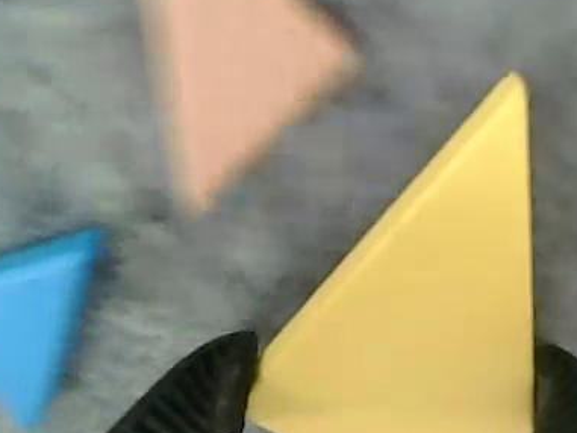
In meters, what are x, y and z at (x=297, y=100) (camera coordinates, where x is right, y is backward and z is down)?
(0.001, -0.098, -0.016)

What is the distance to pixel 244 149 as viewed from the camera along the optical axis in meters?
0.10

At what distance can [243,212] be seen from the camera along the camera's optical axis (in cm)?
11.0

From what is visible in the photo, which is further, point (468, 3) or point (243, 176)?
point (243, 176)

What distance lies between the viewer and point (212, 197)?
11.1 cm

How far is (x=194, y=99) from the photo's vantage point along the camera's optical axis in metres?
0.10

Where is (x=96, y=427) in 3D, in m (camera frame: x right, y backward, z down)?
(-0.038, -0.141, 0.042)

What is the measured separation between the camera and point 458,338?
0.355ft

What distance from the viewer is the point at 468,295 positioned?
0.10m

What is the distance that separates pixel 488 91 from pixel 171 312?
0.07 metres

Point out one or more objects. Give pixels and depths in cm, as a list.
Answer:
- yellow triangle (429, 336): 10.9 cm
- blue triangle (11, 315): 12.1 cm
- tan triangle (223, 80): 9.9 cm

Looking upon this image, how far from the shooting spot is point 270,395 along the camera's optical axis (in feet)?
0.38

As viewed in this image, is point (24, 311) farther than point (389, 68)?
Yes

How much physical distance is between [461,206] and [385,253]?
0.01 metres

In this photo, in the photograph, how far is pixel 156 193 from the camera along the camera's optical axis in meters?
0.11

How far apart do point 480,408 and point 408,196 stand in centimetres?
4.0

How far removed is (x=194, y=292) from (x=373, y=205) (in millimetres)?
35
